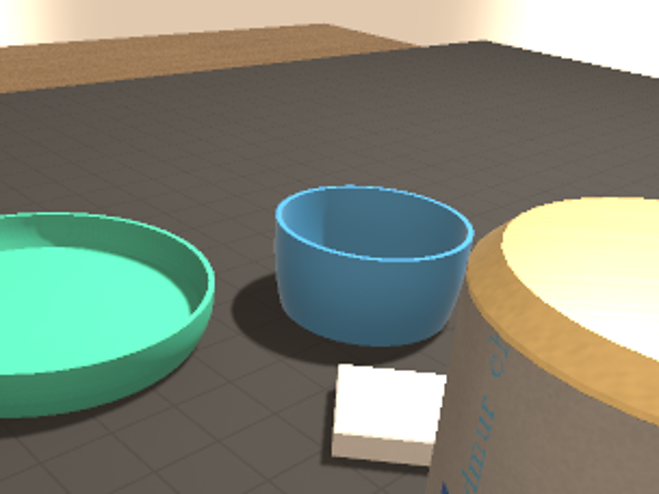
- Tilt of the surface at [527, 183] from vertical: 90°
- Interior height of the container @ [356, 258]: 1.5 inches
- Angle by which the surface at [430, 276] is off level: 89°
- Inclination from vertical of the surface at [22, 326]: 90°
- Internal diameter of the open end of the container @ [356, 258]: 3.1 inches
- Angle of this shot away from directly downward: 66°
